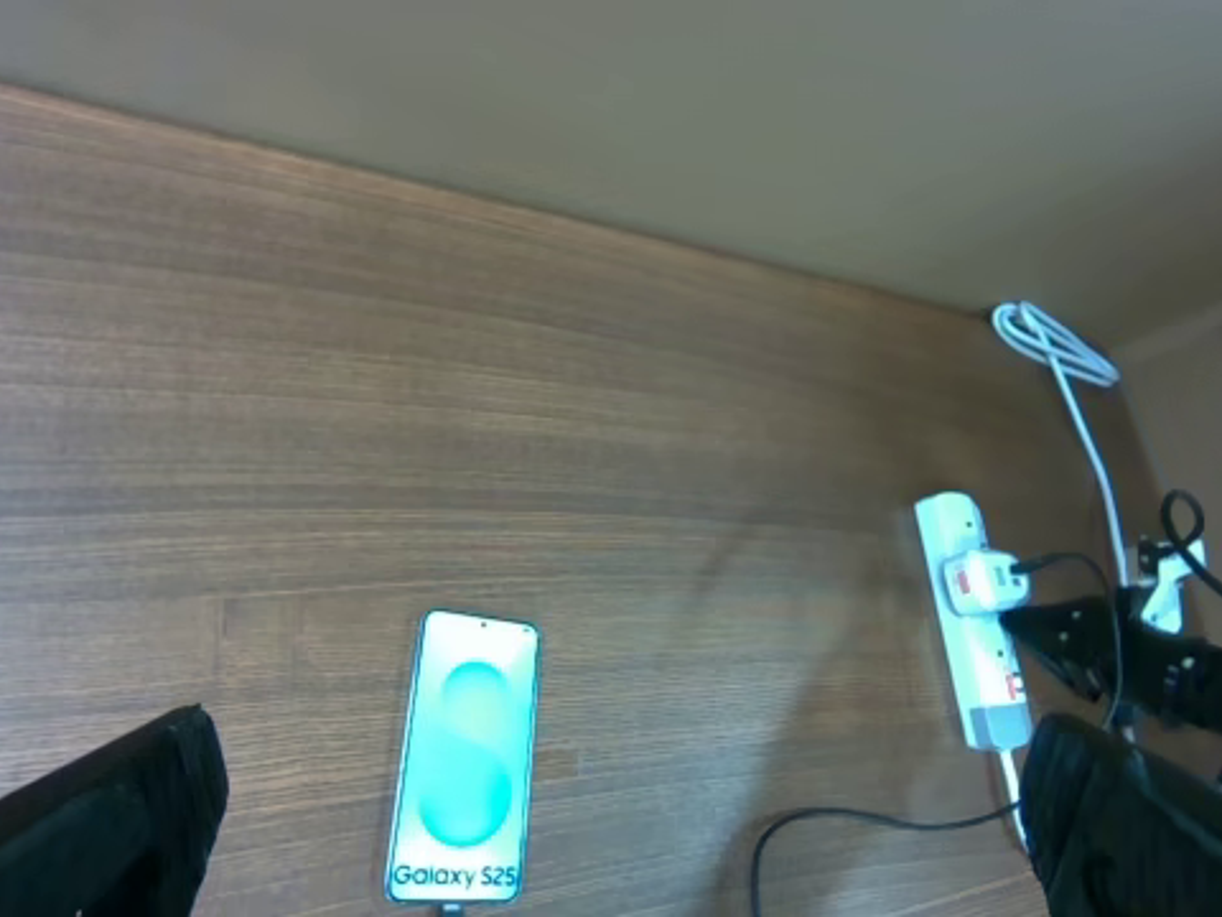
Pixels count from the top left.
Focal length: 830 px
If tape were laid horizontally from the left edge of the picture, which would it reach using less tape, the phone or the plug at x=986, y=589?

the phone

If the camera pans left, does the plug leave the frame later or earlier than whatever is at the centre right now?

earlier

Would a depth camera at this viewpoint give the phone a lesser depth reading than the plug?

yes

Sliding a ruler held flat across the picture from its top edge downward, which of the phone or the plug does the ruler reach first?

the plug

